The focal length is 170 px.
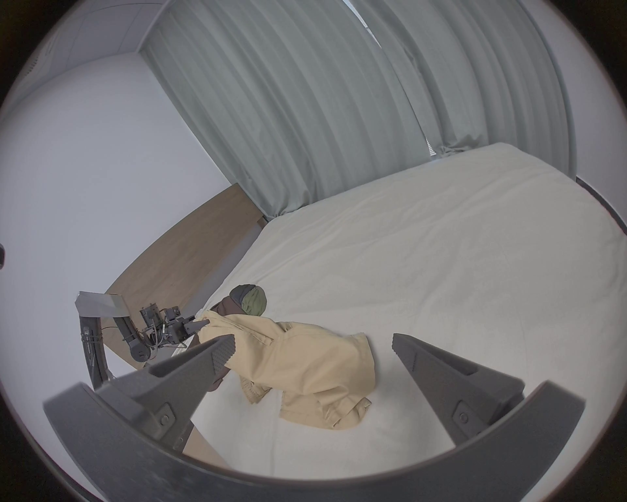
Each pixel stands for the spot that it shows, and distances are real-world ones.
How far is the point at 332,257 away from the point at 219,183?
4.242 feet

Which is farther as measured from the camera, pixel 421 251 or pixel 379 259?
pixel 379 259

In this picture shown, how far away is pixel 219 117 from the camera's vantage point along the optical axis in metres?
1.01

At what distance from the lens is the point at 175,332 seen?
0.33 m

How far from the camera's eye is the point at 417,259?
0.42m

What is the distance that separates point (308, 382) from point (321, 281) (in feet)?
1.13

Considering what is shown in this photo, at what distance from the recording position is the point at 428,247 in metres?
0.42

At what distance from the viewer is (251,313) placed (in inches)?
23.57

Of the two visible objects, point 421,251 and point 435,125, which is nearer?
point 421,251

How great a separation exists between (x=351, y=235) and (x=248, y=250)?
85.9 centimetres

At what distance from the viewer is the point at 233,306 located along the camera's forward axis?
0.65m

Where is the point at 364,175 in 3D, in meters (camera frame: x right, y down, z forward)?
(0.365, -0.539, 1.105)

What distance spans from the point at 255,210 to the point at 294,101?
37.23 inches

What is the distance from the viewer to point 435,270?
364 mm

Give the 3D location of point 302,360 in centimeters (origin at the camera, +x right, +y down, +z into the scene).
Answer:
(-1.9, 19.4, 27.2)

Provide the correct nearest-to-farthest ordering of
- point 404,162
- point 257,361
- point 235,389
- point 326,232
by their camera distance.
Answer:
point 257,361
point 235,389
point 326,232
point 404,162

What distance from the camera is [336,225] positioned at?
2.707ft

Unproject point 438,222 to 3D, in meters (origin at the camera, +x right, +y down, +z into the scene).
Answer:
(0.408, -0.094, 0.471)

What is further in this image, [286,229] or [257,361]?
[286,229]

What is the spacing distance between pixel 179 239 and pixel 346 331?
3.646ft

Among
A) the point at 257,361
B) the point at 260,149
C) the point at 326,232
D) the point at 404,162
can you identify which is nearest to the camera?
the point at 257,361

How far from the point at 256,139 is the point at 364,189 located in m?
0.89

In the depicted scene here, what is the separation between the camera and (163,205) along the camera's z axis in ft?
2.98
